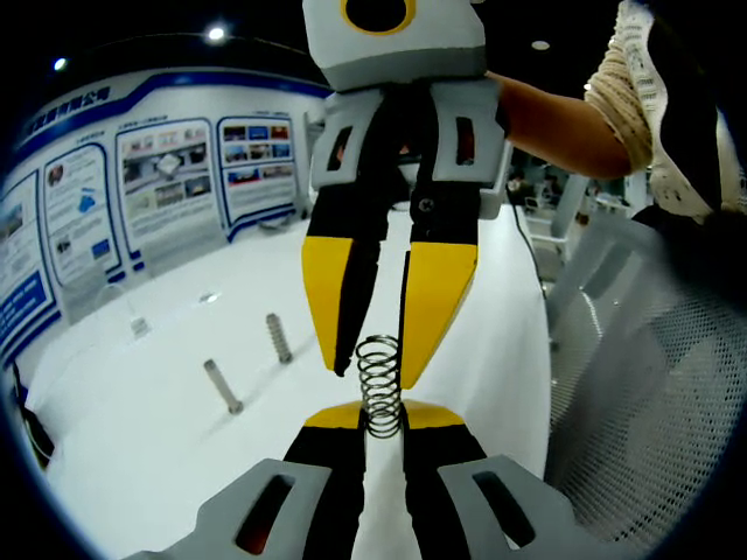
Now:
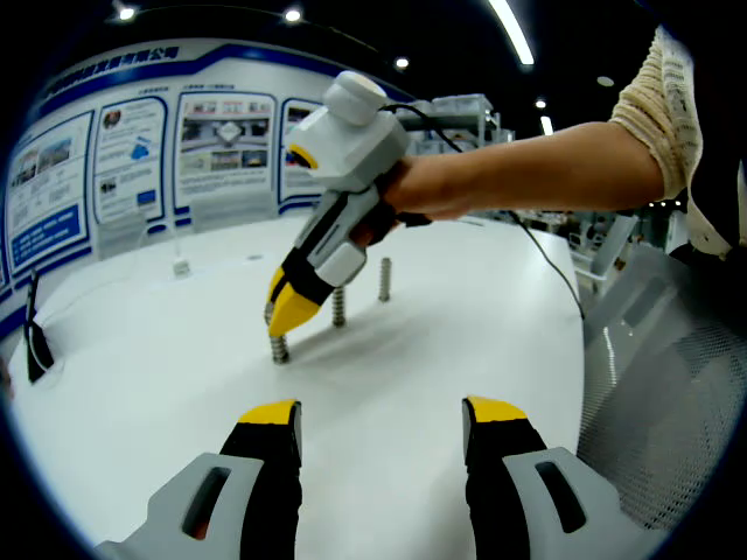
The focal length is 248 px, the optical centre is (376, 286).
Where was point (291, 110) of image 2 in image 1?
[226, 129]
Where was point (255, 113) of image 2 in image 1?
[191, 140]
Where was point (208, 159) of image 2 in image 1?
[153, 196]
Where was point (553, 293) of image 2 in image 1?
[513, 274]
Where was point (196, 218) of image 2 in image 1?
[149, 261]
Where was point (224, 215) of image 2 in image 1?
[175, 253]
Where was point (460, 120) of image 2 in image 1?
hidden
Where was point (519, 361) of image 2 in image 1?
[476, 365]
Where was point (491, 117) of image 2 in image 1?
hidden
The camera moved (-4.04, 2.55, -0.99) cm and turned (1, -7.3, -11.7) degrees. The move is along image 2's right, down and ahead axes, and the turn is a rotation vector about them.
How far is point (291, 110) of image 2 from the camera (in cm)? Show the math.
Same point in image 1: (226, 129)
Lens distortion: too large to triangulate
Estimated depth ≈ 183.4 cm
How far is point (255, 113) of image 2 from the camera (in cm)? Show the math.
Same point in image 1: (191, 140)
Lens distortion: too large to triangulate
Estimated depth ≈ 160.5 cm
